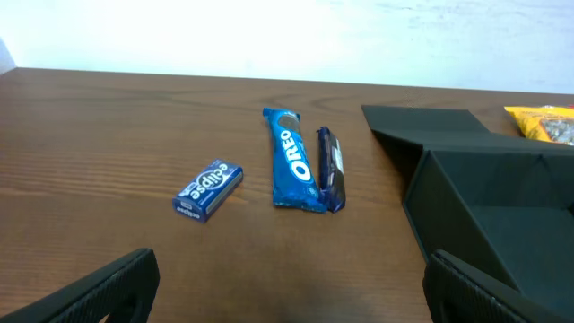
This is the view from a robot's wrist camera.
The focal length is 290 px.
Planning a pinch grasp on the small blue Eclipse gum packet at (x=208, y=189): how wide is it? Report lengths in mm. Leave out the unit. 40
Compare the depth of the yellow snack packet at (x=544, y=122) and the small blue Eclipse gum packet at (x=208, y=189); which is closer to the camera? small blue Eclipse gum packet
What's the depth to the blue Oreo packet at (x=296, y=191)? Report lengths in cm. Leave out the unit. 30.1
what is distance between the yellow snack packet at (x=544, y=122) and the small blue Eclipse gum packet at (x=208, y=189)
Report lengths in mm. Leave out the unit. 510
